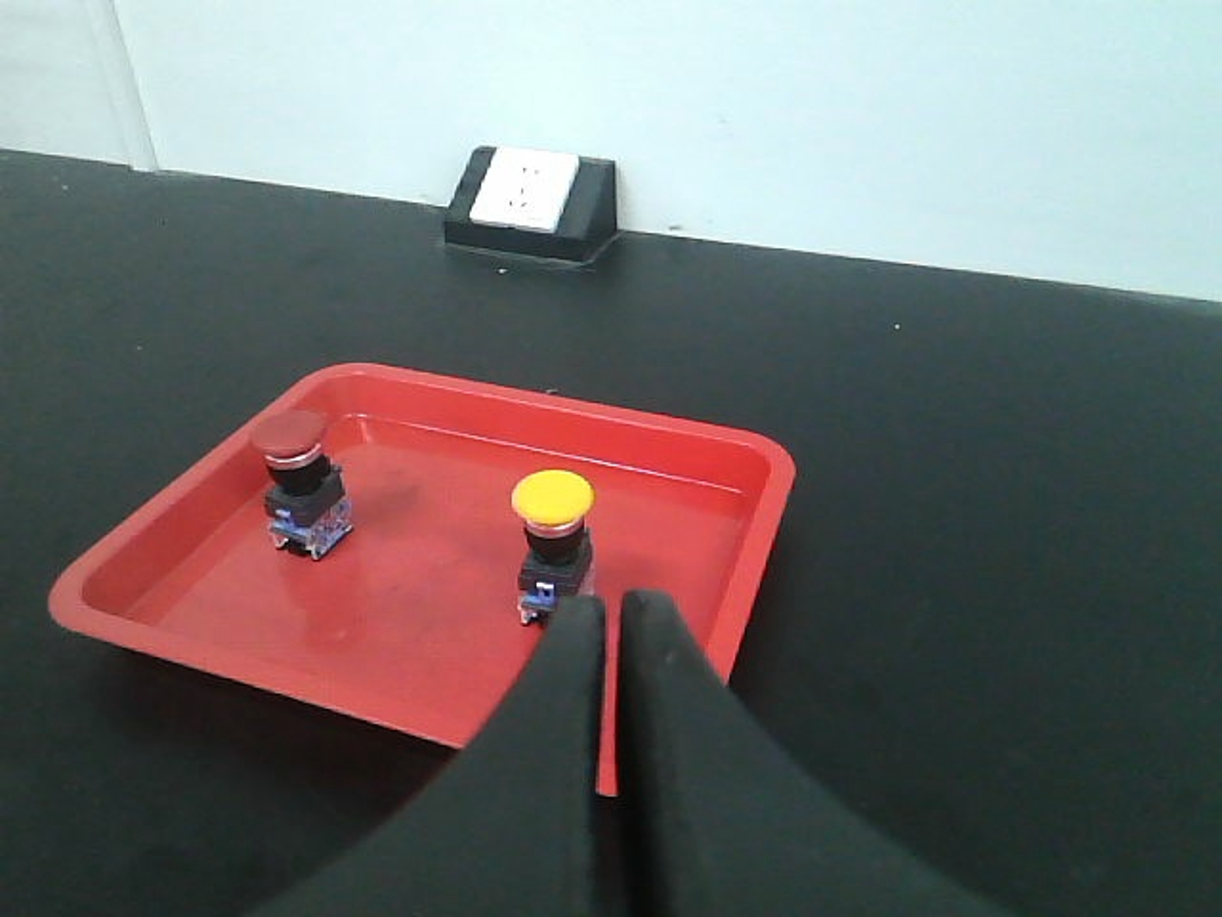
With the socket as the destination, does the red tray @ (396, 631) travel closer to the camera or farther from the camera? Farther
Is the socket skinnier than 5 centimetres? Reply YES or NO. NO
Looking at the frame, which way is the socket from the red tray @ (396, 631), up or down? Up
